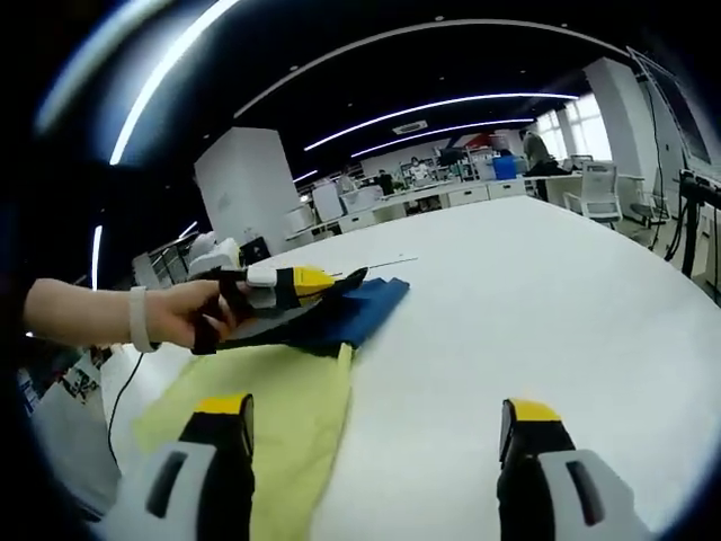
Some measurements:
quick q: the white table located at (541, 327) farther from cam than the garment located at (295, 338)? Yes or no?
no
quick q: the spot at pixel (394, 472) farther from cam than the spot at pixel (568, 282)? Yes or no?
no
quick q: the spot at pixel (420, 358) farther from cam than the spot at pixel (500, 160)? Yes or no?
no
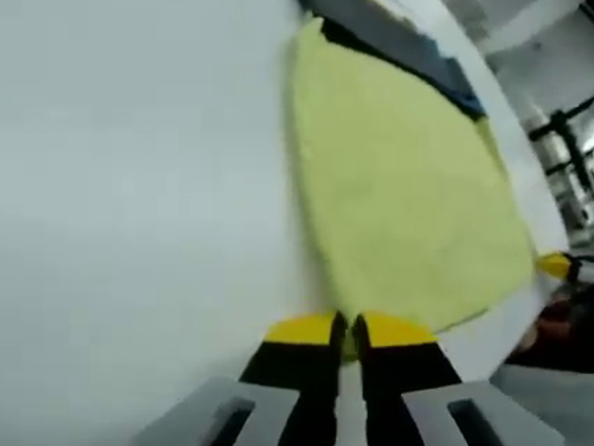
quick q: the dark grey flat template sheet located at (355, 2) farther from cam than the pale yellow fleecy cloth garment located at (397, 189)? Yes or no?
yes
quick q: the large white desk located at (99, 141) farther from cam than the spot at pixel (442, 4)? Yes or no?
no
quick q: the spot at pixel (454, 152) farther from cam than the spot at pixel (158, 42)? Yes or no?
yes
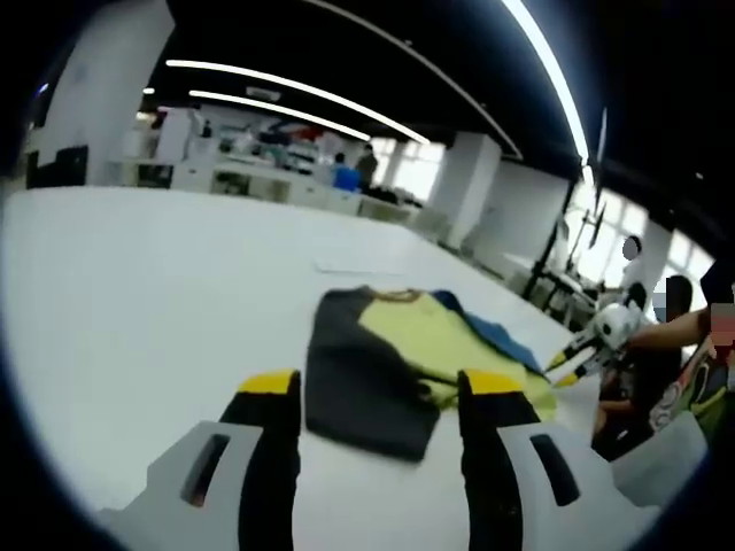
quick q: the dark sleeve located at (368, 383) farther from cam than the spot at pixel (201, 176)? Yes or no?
no
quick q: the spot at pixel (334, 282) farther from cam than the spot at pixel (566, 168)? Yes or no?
no
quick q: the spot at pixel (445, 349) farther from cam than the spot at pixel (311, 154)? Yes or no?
no
